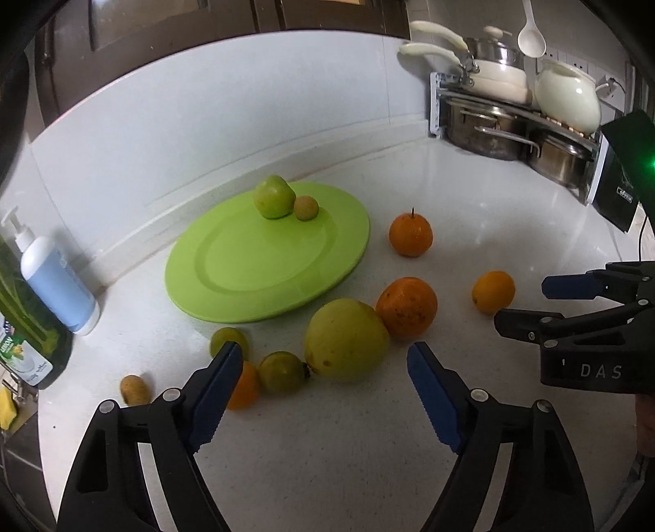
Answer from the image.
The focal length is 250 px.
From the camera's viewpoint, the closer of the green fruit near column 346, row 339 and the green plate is the green fruit.
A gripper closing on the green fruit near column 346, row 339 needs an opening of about 1.8 inches.
